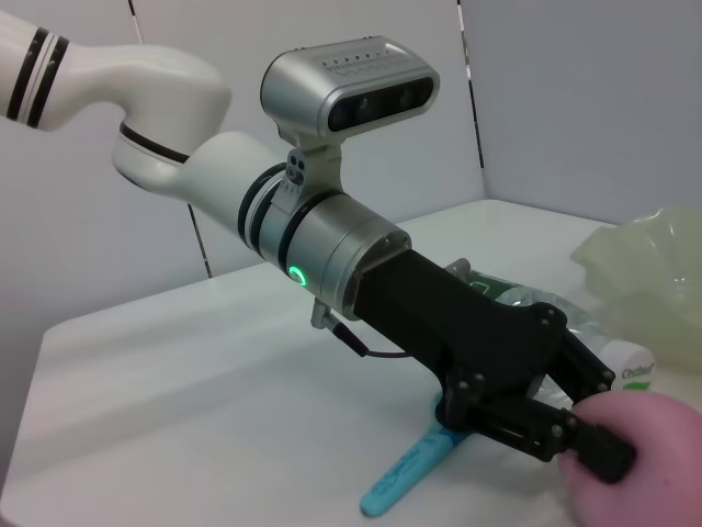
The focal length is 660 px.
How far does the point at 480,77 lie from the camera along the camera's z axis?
0.870m

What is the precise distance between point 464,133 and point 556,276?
360 millimetres

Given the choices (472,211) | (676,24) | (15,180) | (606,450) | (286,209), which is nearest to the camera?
(606,450)

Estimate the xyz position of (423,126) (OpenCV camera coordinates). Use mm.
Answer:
(88, -185, 891)

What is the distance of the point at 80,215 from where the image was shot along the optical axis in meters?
0.786

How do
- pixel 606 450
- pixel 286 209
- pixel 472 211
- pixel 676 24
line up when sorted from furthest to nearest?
pixel 472 211 → pixel 676 24 → pixel 286 209 → pixel 606 450

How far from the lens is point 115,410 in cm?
52.2

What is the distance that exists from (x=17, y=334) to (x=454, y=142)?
1.973 ft

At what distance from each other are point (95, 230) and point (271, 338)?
0.324m

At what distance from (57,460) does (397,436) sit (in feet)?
0.789

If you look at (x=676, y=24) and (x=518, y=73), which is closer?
(x=676, y=24)

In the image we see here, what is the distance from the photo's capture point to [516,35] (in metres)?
0.776

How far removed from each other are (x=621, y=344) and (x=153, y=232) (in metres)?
0.605

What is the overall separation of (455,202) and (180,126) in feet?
1.910

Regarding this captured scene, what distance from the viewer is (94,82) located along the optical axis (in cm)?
38.6

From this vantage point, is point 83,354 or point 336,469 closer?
point 336,469

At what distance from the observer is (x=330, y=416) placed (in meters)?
0.444

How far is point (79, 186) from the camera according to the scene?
778 mm

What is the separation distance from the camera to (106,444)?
471 mm

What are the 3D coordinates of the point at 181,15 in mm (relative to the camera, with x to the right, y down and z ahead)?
(-203, -285, 769)

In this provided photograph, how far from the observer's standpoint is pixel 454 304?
0.320 m

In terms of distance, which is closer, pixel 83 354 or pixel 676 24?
pixel 676 24

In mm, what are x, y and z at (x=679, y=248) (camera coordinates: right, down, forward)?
(248, -12, 518)
